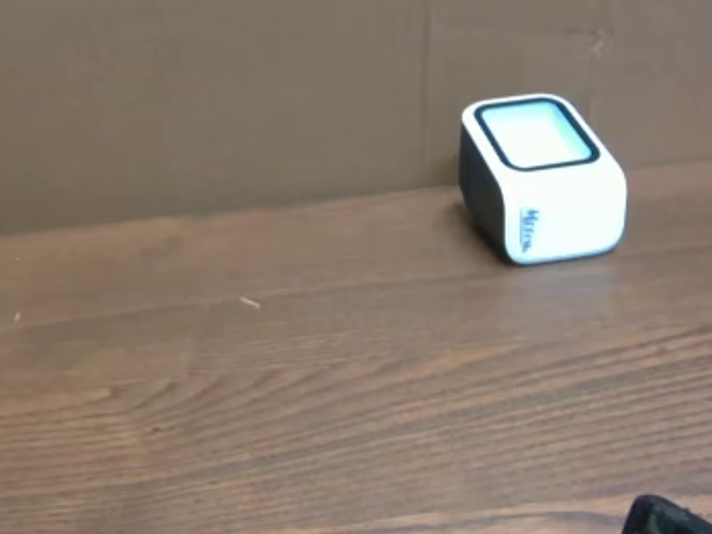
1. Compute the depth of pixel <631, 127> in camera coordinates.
about 0.654 m
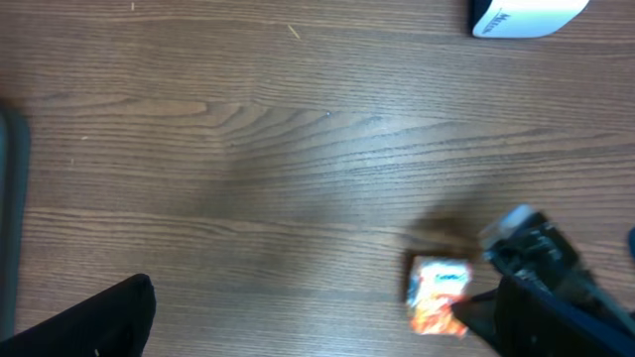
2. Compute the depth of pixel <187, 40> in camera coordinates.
about 0.343 m
